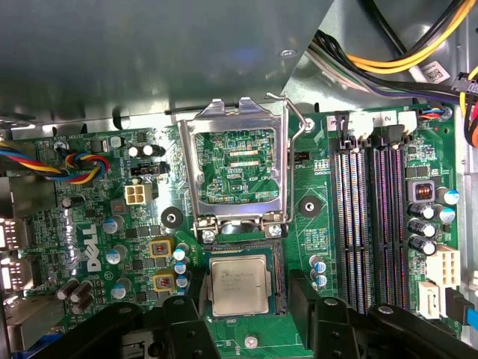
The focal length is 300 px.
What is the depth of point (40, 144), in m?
0.160
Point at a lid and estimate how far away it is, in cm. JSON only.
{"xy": [235, 168], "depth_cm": 15.9}
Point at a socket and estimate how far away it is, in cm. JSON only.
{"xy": [278, 272], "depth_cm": 16.0}
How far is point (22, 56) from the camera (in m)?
0.074
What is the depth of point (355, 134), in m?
0.144
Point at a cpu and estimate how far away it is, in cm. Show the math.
Location: (239, 283)
Edge pixels: (237, 255), (241, 315)
Size in pixels = √((241 - 237)² + (315 - 255)²) = 60 px
True size ≈ 3.3 cm
Depth = focal length × true size / size in pixels = 300 × 3.3 / 60 = 16.5 cm
